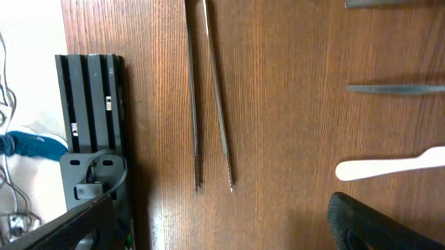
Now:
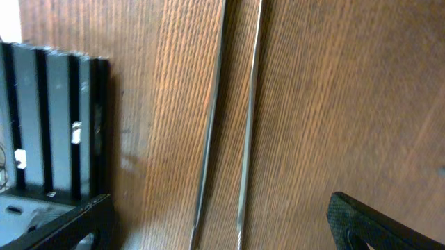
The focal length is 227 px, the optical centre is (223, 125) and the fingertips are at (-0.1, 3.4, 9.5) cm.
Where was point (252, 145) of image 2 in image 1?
[221, 95]
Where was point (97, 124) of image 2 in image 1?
[120, 98]
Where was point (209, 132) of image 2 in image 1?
[193, 92]
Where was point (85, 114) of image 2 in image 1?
[113, 90]
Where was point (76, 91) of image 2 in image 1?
[106, 76]
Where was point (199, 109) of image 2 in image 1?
[184, 77]
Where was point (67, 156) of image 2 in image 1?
[104, 120]
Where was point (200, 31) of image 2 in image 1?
[175, 28]
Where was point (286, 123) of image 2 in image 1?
[240, 74]
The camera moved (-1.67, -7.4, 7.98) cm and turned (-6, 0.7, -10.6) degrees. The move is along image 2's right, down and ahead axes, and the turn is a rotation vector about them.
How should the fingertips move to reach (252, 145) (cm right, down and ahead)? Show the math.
Same point in image 1: (221, 95)
Lens distortion: small
Corrected for the turn = (221, 95) rotated by (6, -0.7, 10.6) degrees = (226, 70)
Disparity in y = 70 - 145 = -75 px
Pixels from centre = 70 - 125 = -55 px
Depth = (focal length * move down - pixels from centre * move ahead) / disparity = (227 * (-7.4) - (-55) * 7.98) / (-75) = (-1679.8 - (-438.9)) / (-75) = -1240.9 / (-75) = 16.5 cm
Right of the camera = (x - centre x) * depth / focal length = (252 - 223) * 16.5 / 227 = 2.1 cm
Down from the camera = (y - centre y) * depth / focal length = (145 - 125) * 16.5 / 227 = 1.5 cm
From the fingertips = (right, down, depth) - fingertips = (2.1, 1.5, 16.5) - (-0.1, 3.4, 9.5) = (2.2, -1.9, 7.0) cm
Is that point where the fingertips would close? no
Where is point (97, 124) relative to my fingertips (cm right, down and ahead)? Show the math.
Same point in image 1: (120, 98)
Lens distortion: small
Corrected for the turn = (120, 98) rotated by (6, -0.7, 10.6) degrees = (123, 54)
Disparity in y = 54 - 124 = -70 px
Pixels from centre = 54 - 125 = -71 px
Depth = (focal length * move down - pixels from centre * move ahead) / disparity = (227 * (-7.4) - (-71) * 7.98) / (-70) = (-1679.8 - (-566.58)) / (-70) = -1113.22 / (-70) = 15.9 cm
Right of the camera = (x - centre x) * depth / focal length = (97 - 223) * 15.9 / 227 = -8.8 cm
Down from the camera = (y - centre y) * depth / focal length = (124 - 125) * 15.9 / 227 = -0.1 cm
From the fingertips = (right, down, depth) - fingertips = (-8.8, -0.1, 15.9) - (-0.1, 3.4, 9.5) = (-8.7, -3.5, 6.4) cm
Is that point where the fingertips would close? no
